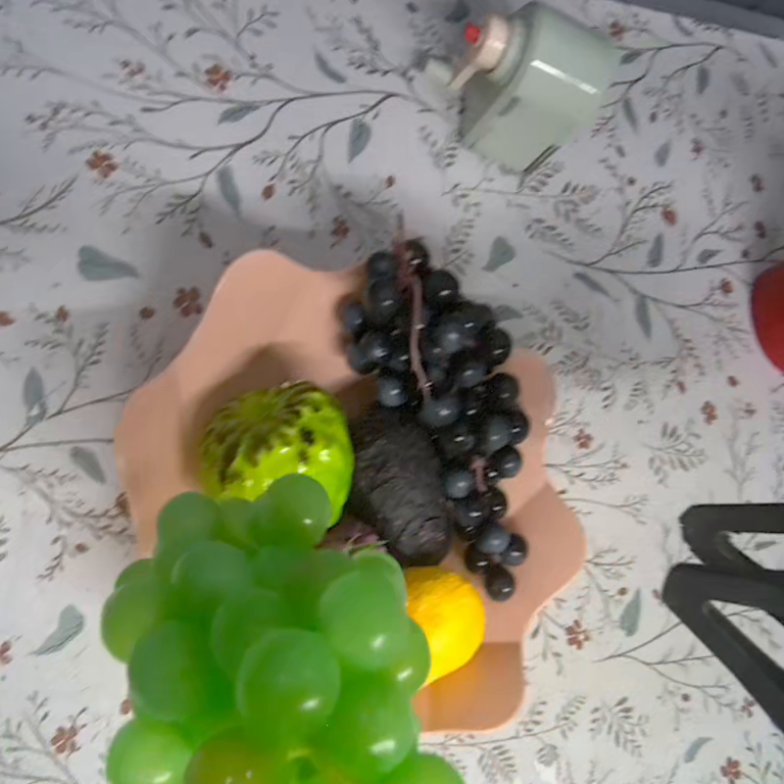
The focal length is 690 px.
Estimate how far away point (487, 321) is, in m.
0.357
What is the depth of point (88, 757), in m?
0.335
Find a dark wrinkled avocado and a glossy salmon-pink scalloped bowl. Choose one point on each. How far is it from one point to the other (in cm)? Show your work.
Dark wrinkled avocado: pixel (399, 475), depth ≈ 35.8 cm
Glossy salmon-pink scalloped bowl: pixel (270, 335), depth ≈ 36.4 cm
Gap across the image ≈ 9.7 cm
Depth gap = 36.4 - 35.8 = 0.6 cm
Straight-line distance = sqrt(gap across the image^2 + depth gap^2) = sqrt(9.7^2 + 0.6^2) = 9.7 cm
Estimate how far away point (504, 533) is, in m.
0.377
